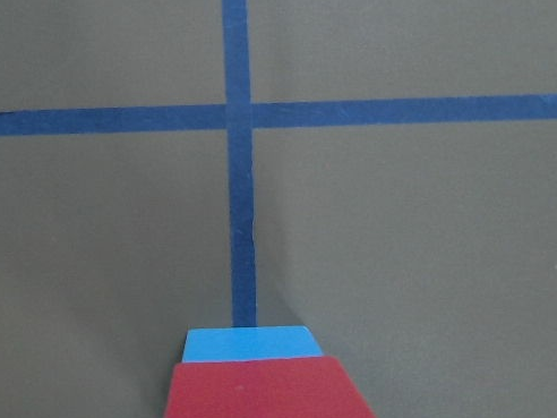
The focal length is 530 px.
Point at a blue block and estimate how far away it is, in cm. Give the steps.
Location: (260, 342)
Edge pixels: (185, 346), (315, 341)
Apparent size = √((315 - 185)² + (346 - 341)²) = 130 px
Physical size ≈ 4.8 cm
Depth = focal length · physical size / apparent size = 530 · 4.8 / 130 = 19.6 cm
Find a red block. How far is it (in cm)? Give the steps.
Location: (285, 404)
Edge pixels: (168, 403), (366, 403)
Apparent size = 366 - 168 = 198 px
Physical size ≈ 5.2 cm
Depth = focal length · physical size / apparent size = 530 · 5.2 / 198 = 13.9 cm
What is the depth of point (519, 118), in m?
0.212
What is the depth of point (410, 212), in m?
0.213
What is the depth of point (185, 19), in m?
0.211
